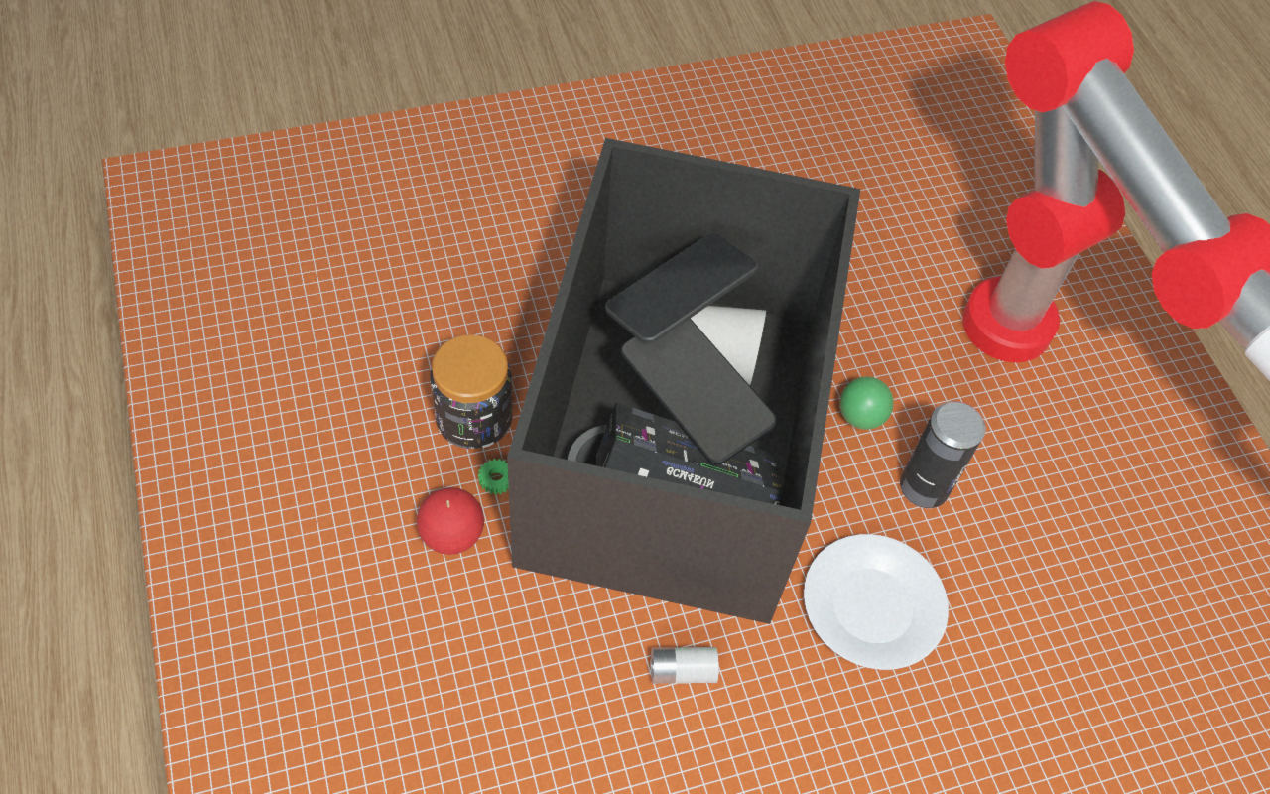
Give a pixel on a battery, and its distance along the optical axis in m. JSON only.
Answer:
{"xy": [684, 665], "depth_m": 1.172}

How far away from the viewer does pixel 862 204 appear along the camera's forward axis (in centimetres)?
153.4

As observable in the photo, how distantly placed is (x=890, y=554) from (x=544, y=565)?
0.348 meters

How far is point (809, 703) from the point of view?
1.193 metres

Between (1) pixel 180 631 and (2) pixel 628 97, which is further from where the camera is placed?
(2) pixel 628 97

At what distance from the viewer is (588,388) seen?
4.472 feet

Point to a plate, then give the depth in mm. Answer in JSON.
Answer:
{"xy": [876, 601], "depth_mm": 1249}

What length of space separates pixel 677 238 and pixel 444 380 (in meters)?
0.304

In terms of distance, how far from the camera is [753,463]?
1206 millimetres

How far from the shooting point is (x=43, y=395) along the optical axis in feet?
7.660

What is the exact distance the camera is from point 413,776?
113.3cm

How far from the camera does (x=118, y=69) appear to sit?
2789mm

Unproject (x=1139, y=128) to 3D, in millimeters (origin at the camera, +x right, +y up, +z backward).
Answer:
(457, 243, -1142)

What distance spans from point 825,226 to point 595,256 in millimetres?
239

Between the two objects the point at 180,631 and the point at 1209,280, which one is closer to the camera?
the point at 1209,280

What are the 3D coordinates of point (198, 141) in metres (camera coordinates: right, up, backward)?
(-0.931, 0.545, -2.692)

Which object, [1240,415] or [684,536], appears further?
[1240,415]

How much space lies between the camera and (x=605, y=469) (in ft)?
3.486

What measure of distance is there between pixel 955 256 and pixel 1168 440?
1.043ft
